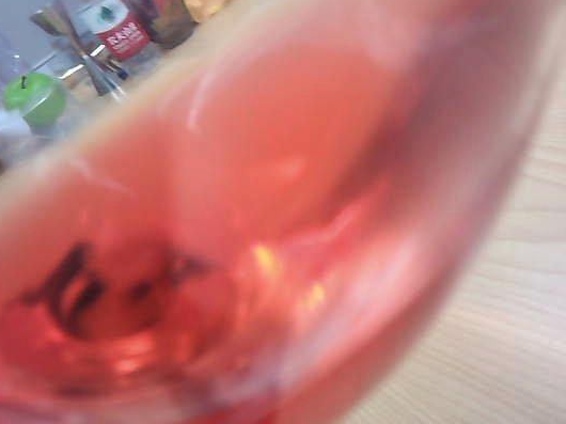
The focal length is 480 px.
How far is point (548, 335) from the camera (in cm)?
17.8
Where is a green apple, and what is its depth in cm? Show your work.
Location: (38, 96)
Edge pixels: (22, 115), (50, 76)
Apparent span = √((50 - 22)² + (115 - 76)²) = 48 px
Actual span ≈ 6.7 cm
Depth = focal length × actual span / apparent span = 480 × 6.7 / 48 = 67.0 cm
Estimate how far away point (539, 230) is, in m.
0.212
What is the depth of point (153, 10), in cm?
82.1
